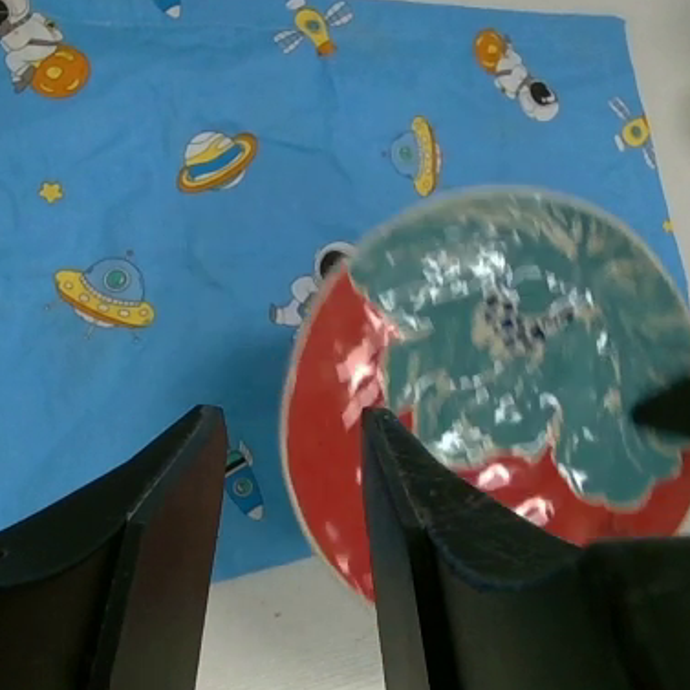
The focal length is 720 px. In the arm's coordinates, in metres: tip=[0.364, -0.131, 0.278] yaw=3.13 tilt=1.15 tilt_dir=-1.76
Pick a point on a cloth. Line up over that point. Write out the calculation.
Cloth: pixel (130, 174)
Spot straight below the gripper: (125, 473)
Error right in the image ~ -0.007 m
Error up in the image ~ 0.170 m
Image right, in the arm's axes = (cos(yaw), sin(yaw)) = (cos(3.13), sin(3.13)) = (-1.000, 0.012)
Image up, in the arm's axes = (-sin(yaw), cos(yaw)) = (-0.012, -1.000)
Move = error right * image right + error up * image up = -0.007 * (-1.000, 0.012) + 0.170 * (-0.012, -1.000) = (0.005, -0.170) m
Goal = tip + move = (0.364, -0.131) + (0.005, -0.170) = (0.369, -0.301) m
Length of the move = sqrt(0.005**2 + (-0.170)**2) = 0.170 m
Lined up already (within 0.02 m)? 0.170 >= 0.02, so no
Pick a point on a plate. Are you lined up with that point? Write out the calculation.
Plate: pixel (504, 317)
Spot straight below the gripper: (125, 473)
Error right in the image ~ 0.156 m
Error up in the image ~ 0.070 m
Image right, in the arm's axes = (cos(yaw), sin(yaw)) = (cos(3.13), sin(3.13)) = (-1.000, 0.012)
Image up, in the arm's axes = (-sin(yaw), cos(yaw)) = (-0.012, -1.000)
Move = error right * image right + error up * image up = 0.156 * (-1.000, 0.012) + 0.070 * (-0.012, -1.000) = (-0.157, -0.068) m
Goal = tip + move = (0.364, -0.131) + (-0.157, -0.068) = (0.207, -0.199) m
Length of the move = sqrt((-0.157)**2 + (-0.068)**2) = 0.171 m
Lined up (within 0.02 m)? 0.171 >= 0.02, so no
